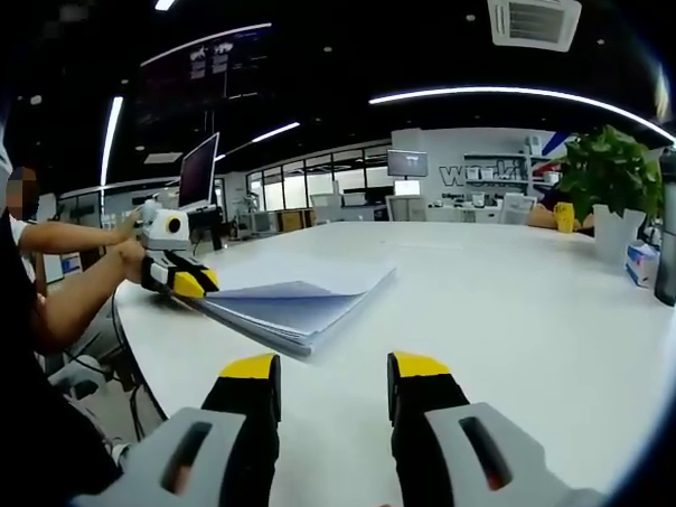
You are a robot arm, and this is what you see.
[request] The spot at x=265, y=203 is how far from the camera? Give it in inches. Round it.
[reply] 217 inches
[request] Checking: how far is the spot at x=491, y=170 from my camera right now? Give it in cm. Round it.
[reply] 396 centimeters
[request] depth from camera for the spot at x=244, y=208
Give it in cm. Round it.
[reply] 548 centimeters
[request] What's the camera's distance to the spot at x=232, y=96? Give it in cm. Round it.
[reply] 61 centimeters
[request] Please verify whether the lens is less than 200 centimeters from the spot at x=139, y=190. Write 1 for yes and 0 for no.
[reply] 0
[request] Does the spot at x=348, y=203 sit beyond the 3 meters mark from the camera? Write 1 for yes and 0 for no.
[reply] 1
